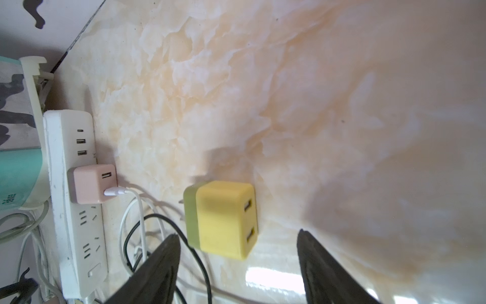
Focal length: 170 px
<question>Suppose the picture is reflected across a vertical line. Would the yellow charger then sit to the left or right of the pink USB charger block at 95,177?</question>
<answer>left</answer>
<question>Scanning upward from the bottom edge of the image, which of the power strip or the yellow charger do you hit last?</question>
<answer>the power strip</answer>
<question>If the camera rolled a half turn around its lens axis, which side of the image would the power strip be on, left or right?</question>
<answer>right</answer>
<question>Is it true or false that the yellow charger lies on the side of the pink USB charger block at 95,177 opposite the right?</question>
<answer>false</answer>
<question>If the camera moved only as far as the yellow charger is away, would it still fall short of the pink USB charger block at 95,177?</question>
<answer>yes</answer>
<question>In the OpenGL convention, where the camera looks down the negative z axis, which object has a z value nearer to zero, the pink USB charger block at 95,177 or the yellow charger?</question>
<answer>the yellow charger</answer>
